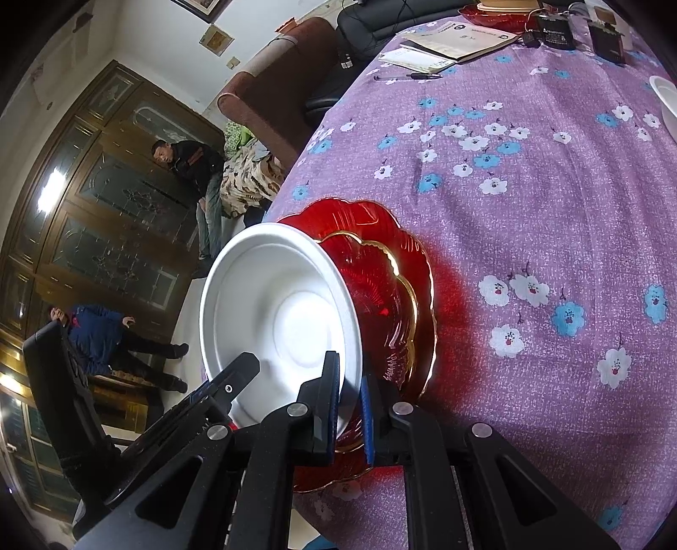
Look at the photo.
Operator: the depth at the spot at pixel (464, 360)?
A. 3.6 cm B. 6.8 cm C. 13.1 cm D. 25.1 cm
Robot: C.
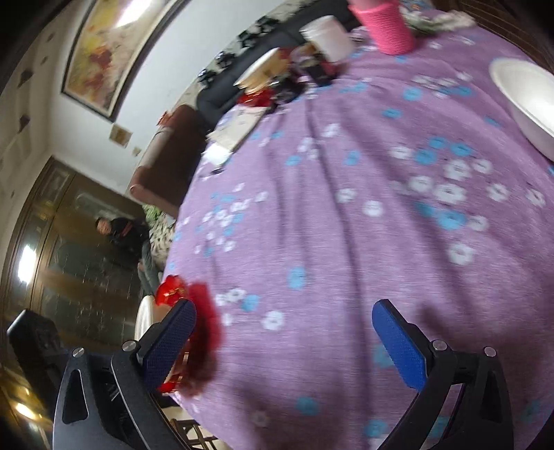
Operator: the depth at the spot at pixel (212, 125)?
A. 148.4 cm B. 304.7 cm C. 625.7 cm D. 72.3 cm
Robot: A.
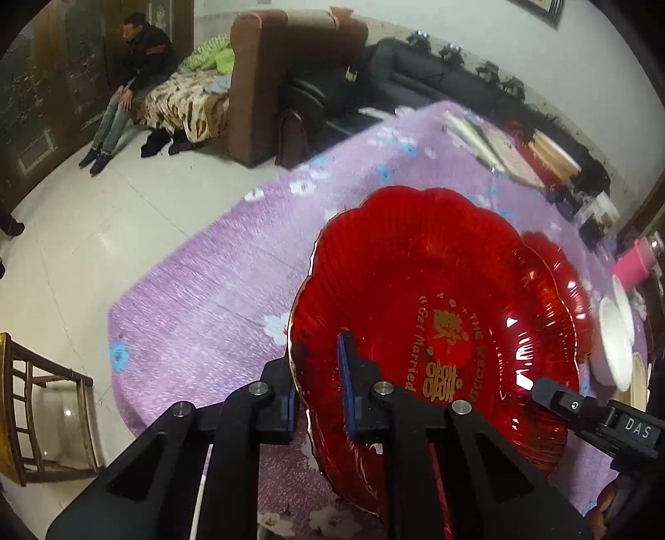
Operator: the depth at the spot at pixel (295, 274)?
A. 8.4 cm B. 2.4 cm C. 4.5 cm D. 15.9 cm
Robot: D.
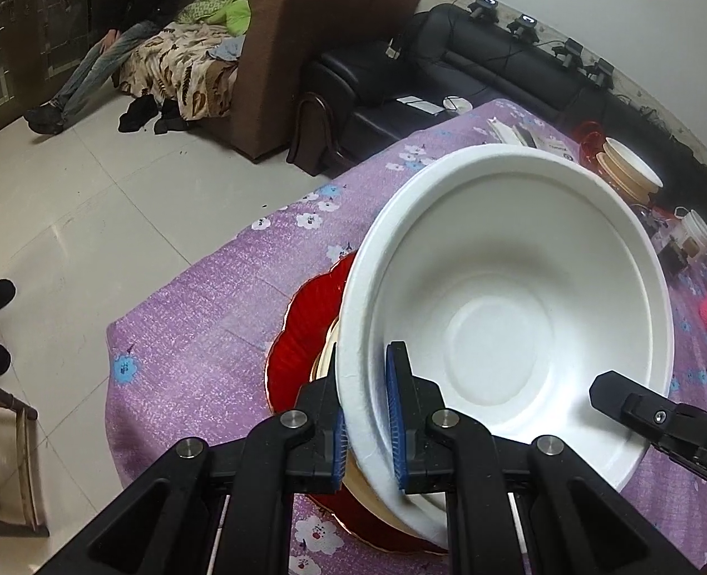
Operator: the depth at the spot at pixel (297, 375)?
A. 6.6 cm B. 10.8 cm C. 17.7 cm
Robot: C.
